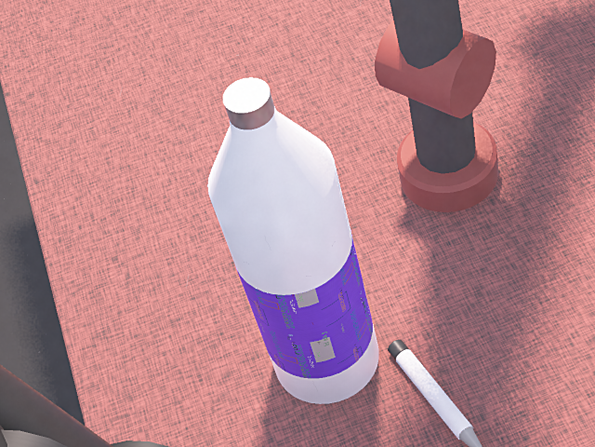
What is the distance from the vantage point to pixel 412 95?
0.95 metres

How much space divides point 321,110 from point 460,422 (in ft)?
1.24

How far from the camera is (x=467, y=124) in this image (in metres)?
0.99

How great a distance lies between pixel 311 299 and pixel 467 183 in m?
0.24

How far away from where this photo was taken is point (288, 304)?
831 mm

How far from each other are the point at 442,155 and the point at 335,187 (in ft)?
0.80

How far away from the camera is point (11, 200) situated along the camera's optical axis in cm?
202.1

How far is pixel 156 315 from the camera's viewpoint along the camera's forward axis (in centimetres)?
102.6

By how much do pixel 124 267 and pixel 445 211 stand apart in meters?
0.30

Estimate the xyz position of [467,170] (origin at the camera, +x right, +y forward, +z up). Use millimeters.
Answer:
(148, 1017, 46)

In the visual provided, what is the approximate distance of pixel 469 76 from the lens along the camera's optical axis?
92.7 cm

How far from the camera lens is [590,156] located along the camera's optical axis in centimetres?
104.7

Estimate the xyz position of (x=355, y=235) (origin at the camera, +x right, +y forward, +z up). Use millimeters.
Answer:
(52, 1041, -10)

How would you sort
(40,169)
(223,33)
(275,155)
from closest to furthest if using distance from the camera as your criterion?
(275,155) < (40,169) < (223,33)

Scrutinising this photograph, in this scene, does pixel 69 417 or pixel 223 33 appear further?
pixel 223 33

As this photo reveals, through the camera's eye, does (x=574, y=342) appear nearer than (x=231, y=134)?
No

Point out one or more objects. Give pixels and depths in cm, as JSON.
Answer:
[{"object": "marker", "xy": [433, 393], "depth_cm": 91.1}]

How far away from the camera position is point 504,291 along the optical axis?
975 mm
